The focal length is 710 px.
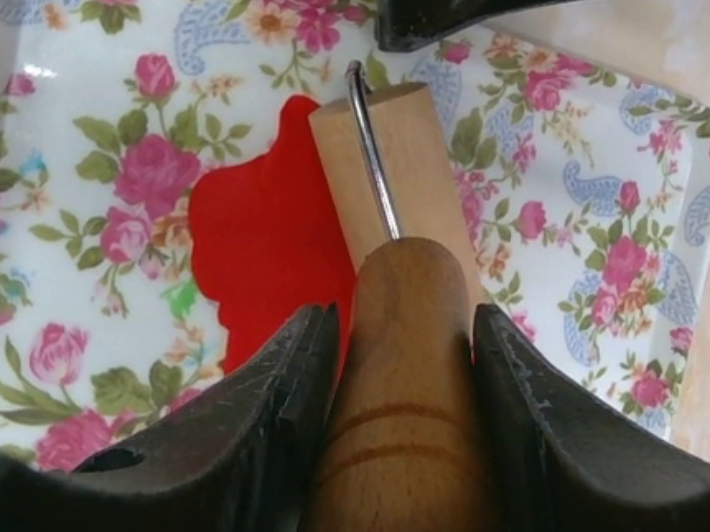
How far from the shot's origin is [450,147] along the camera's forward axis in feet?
0.880

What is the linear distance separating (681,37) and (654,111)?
3.7 cm

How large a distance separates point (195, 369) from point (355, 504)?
6.60 inches

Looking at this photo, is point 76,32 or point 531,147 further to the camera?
point 531,147

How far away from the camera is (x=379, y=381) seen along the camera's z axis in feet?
0.364

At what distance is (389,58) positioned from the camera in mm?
253

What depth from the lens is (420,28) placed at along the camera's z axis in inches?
8.99

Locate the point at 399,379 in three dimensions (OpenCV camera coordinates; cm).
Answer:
(0.7, 1.7, 11.1)

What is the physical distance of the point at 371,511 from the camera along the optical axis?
0.087m

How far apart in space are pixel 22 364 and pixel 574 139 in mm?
220

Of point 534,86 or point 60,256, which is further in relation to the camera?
point 534,86

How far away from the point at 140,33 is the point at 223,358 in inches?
4.29

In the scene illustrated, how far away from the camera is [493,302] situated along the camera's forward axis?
0.290m

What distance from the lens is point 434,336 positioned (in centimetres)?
12.4

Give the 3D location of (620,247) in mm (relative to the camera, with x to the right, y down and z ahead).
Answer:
(120, -8, 312)

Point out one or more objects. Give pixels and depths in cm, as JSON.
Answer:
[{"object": "smooth turned wooden handle", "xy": [399, 485], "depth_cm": 9.0}]

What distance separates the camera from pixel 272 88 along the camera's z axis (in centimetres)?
23.9

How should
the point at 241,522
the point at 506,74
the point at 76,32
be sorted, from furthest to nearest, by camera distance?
the point at 506,74
the point at 76,32
the point at 241,522
